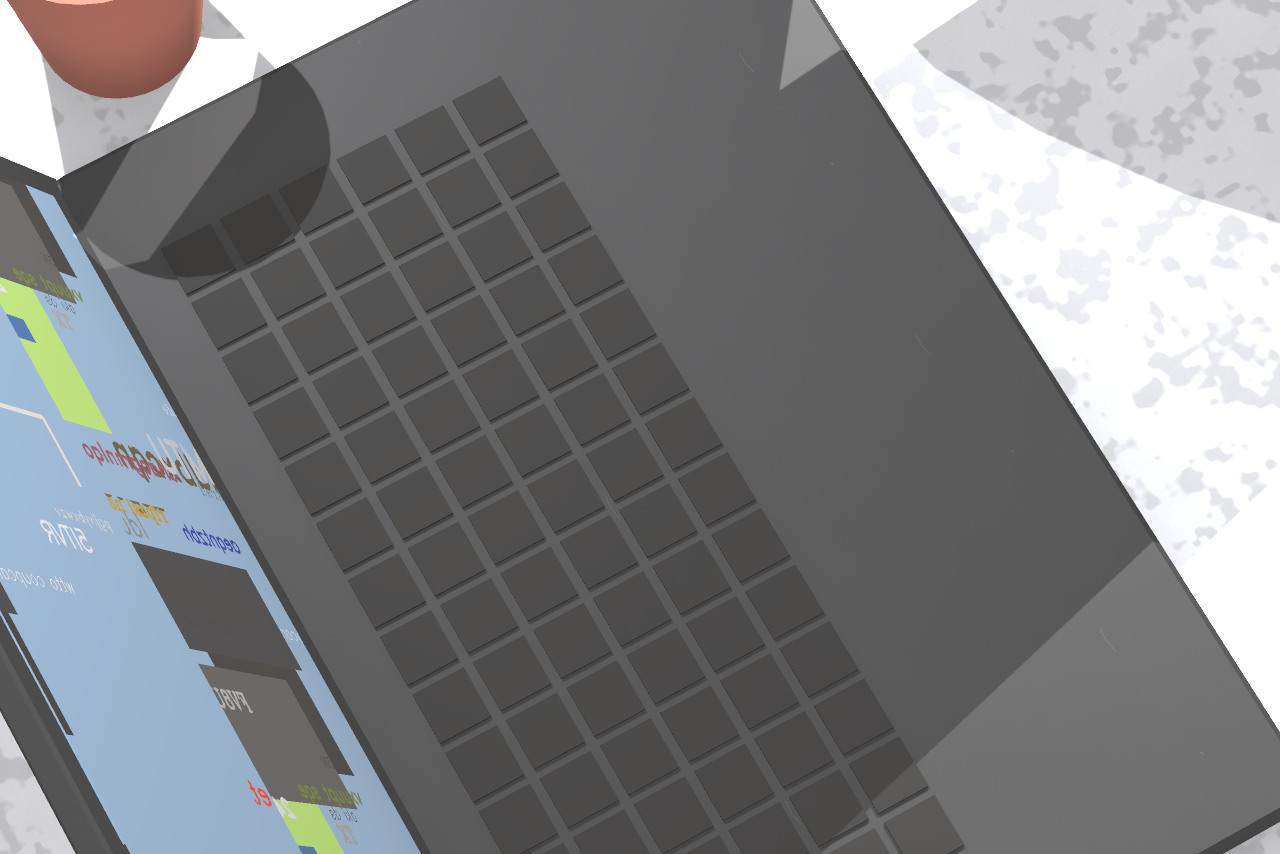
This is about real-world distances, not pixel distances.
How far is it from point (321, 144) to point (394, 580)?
0.442ft

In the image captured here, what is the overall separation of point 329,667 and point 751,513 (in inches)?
4.94

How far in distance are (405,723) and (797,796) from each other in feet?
0.36

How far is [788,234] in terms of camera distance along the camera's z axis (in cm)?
121.0

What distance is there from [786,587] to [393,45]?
201mm

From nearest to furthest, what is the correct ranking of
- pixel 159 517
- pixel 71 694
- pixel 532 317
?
pixel 71 694 < pixel 159 517 < pixel 532 317

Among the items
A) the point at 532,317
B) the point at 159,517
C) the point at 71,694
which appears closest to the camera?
the point at 71,694

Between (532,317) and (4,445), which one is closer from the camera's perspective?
(4,445)

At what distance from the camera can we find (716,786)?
115.3 centimetres

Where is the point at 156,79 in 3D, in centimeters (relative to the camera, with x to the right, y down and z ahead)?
(-14.1, -10.1, 122.9)

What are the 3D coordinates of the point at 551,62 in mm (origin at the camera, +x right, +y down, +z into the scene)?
(-26, -106, 1228)

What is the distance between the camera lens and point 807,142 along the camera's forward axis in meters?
1.22

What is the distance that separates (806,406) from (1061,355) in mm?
78

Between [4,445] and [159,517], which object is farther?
[159,517]

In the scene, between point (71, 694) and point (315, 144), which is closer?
point (71, 694)

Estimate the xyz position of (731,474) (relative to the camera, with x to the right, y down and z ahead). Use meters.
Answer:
(0.026, 0.013, 1.184)

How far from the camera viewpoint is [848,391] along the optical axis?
1.19 m

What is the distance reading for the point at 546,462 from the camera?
1.19 meters

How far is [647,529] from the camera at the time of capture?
1178 millimetres

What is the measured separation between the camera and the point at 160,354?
1.20m

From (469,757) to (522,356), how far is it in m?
0.12

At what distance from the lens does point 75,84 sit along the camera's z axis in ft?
4.04

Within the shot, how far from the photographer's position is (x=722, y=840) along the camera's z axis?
45.25 inches
